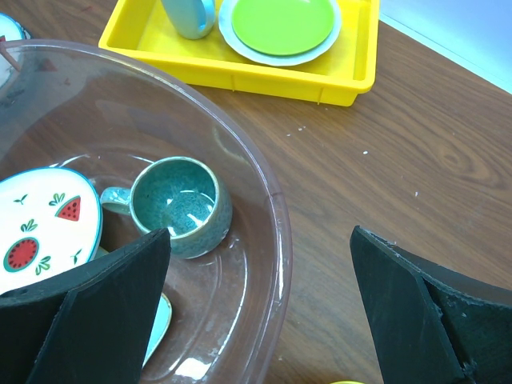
How much approach distance remains between the fingertips and the mug seen at 177,195?

Something like 17.2 centimeters.

What's the forward offset of the plate seen at 274,27 from the fingertips along the tool axis?

Estimated 40.5 centimeters.

How far sideways must you move the gripper to be aligned with the plate seen at 274,27?

Something like 1.9 centimeters to the right.

